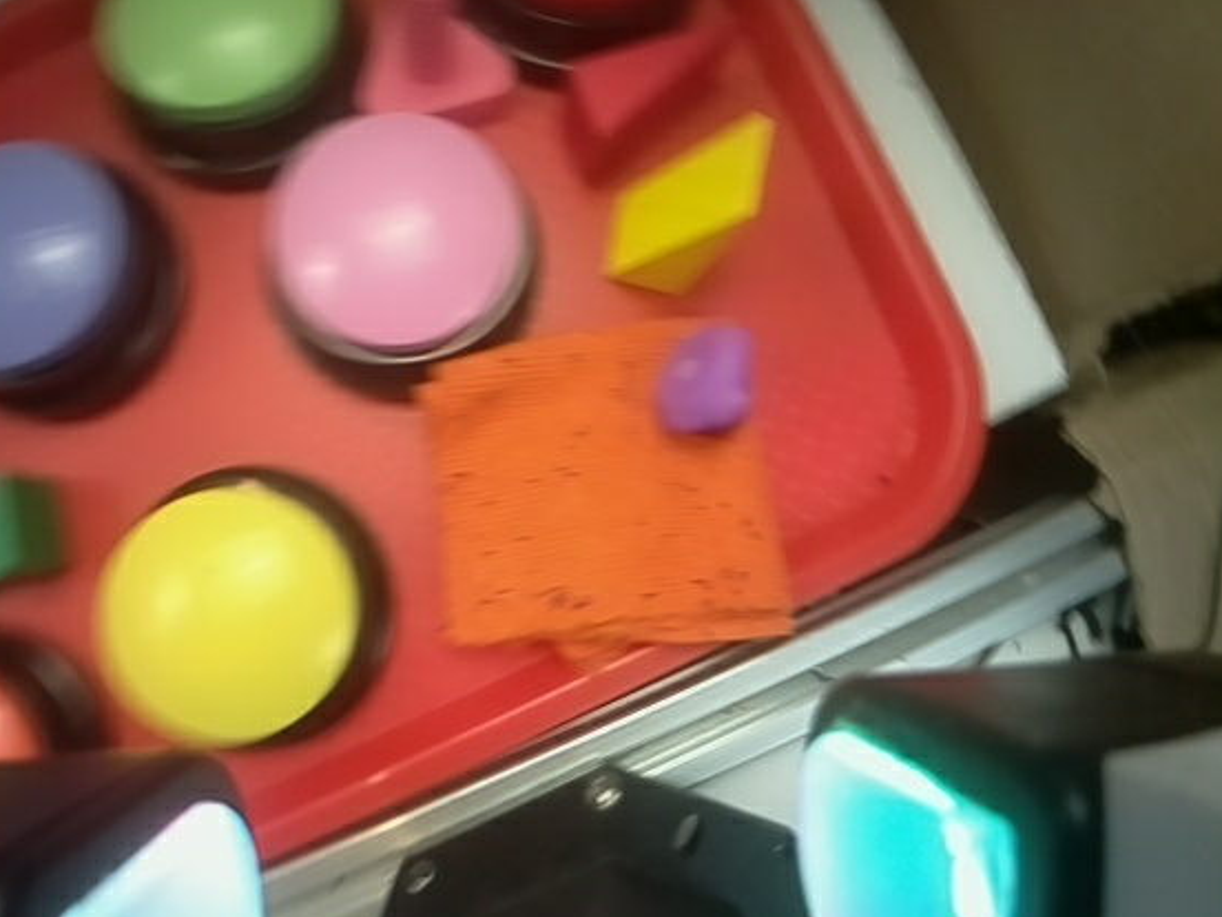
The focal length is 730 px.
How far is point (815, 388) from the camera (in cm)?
24.5
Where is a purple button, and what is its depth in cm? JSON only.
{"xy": [7, 262], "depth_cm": 19.8}
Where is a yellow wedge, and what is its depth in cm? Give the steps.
Position in the image: (691, 200)
Opposite edges: (618, 282), (766, 118)
Size in the image = sqrt((766 - 618)^2 + (282 - 118)^2) = 221 px
True size ≈ 6.6 cm
Distance from the camera = focal length * true size / size in the image = 730 * 6.6 / 221 = 21.8 cm
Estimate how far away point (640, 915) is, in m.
0.188
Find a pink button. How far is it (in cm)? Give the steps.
Position in the image: (399, 233)
Opposite edges: (401, 114), (401, 359)
Size in the image = 359 - 114 = 245 px
True size ≈ 7.2 cm
Distance from the camera = focal length * true size / size in the image = 730 * 7.2 / 245 = 21.5 cm
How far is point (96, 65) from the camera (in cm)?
23.8
